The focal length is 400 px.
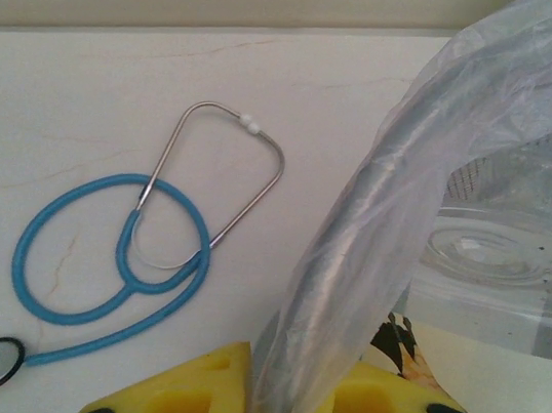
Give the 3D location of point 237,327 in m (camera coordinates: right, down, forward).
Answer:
(-0.032, 0.102, 0.335)

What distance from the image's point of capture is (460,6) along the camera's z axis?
0.488 m

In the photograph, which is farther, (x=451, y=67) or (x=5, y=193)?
(x=5, y=193)

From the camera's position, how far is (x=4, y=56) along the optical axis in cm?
38.3

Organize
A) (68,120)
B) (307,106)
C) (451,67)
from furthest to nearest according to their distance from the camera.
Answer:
(307,106) > (68,120) > (451,67)

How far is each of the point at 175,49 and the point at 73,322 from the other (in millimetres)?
283

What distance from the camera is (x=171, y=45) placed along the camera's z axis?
41.9cm

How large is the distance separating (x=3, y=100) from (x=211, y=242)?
23.8cm

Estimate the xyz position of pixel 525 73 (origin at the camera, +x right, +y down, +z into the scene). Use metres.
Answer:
(0.065, -0.035, 0.106)

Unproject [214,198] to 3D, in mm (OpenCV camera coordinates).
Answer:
(-56, -7, 371)

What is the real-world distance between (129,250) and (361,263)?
0.299 metres

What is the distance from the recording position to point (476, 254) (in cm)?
23.7

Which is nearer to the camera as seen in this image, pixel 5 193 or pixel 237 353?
pixel 237 353

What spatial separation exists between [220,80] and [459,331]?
0.316 m

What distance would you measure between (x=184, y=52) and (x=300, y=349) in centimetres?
40.9

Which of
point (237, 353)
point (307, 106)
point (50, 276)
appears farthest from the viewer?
point (307, 106)

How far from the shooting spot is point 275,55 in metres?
0.438

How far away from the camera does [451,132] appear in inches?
3.81

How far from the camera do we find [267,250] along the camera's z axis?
1.190 ft

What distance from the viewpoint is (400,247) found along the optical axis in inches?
3.47

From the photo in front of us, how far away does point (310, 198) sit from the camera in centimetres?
38.8

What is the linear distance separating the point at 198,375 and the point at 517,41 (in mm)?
114

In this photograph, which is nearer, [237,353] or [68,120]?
[237,353]
